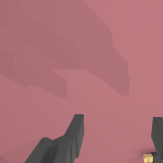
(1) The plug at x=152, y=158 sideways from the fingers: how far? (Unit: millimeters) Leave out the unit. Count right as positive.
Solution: 49
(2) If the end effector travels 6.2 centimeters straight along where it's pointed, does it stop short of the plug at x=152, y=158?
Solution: No.
